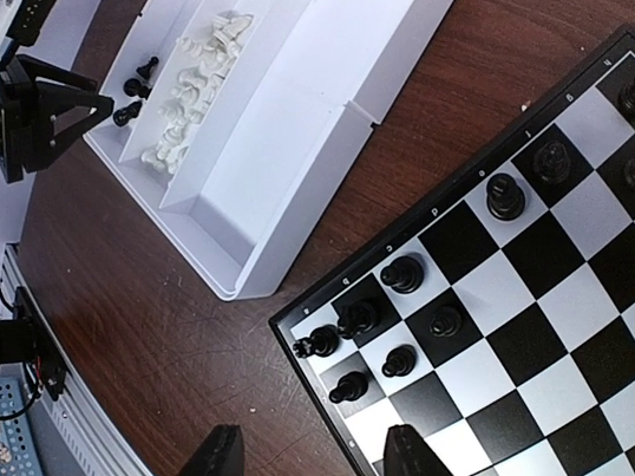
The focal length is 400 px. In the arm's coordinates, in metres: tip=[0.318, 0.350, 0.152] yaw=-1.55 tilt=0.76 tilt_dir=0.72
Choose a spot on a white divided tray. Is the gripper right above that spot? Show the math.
White divided tray: pixel (344, 25)
Spot straight below the gripper: (435, 363)
Gap right in the picture ≈ -0.046 m
Gap up in the picture ≈ 0.220 m
Picture right, in the arm's axes = (cos(yaw), sin(yaw)) = (cos(-1.55), sin(-1.55)) = (0.021, -1.000)
Picture up, in the arm's axes = (-sin(yaw), cos(yaw)) = (1.000, 0.021)
Move = gap right × picture right + gap up × picture up = -0.046 × (0.021, -1.000) + 0.220 × (1.000, 0.021) = (0.219, 0.051) m
New position = tip + move = (0.318, 0.350) + (0.219, 0.051) = (0.537, 0.401) m
Length of the move = √(0.219² + 0.051²) = 0.225 m
Lined up (within 0.02 m)? 0.225 ≥ 0.02, so no
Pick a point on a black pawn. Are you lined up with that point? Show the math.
Black pawn: pixel (352, 388)
Spot straight below the gripper: (435, 363)
Gap right in the picture ≈ -0.045 m
Gap up in the picture ≈ -0.014 m
Picture right, in the arm's axes = (cos(yaw), sin(yaw)) = (cos(-1.55), sin(-1.55)) = (0.021, -1.000)
Picture up, in the arm's axes = (-sin(yaw), cos(yaw)) = (1.000, 0.021)
Move = gap right × picture right + gap up × picture up = -0.045 × (0.021, -1.000) + (-0.014) × (1.000, 0.021) = (-0.015, 0.045) m
New position = tip + move = (0.318, 0.350) + (-0.015, 0.045) = (0.303, 0.395) m
Length of the move = √((-0.015)² + 0.045²) = 0.047 m
Lined up (within 0.02 m)? 0.047 ≥ 0.02, so no
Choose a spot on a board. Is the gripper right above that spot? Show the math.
Board: pixel (545, 405)
Spot straight below the gripper: (435, 363)
Gap right in the picture ≈ 0.059 m
Gap up in the picture ≈ -0.022 m
Picture right, in the arm's axes = (cos(yaw), sin(yaw)) = (cos(-1.55), sin(-1.55)) = (0.021, -1.000)
Picture up, in the arm's axes = (-sin(yaw), cos(yaw)) = (1.000, 0.021)
Move = gap right × picture right + gap up × picture up = 0.059 × (0.021, -1.000) + (-0.022) × (1.000, 0.021) = (-0.021, -0.059) m
New position = tip + move = (0.318, 0.350) + (-0.021, -0.059) = (0.297, 0.291) m
Length of the move = √((-0.021)² + (-0.059)²) = 0.063 m
Lined up (within 0.02 m)? 0.063 ≥ 0.02, so no
